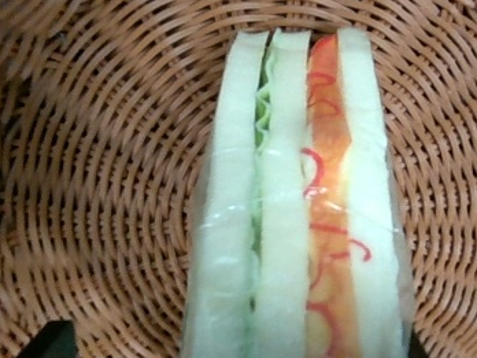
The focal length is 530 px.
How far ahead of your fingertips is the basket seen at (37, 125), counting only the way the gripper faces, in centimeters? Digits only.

4.7

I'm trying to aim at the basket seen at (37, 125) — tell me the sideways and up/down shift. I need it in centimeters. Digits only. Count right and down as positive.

(-7.6, -5.8)

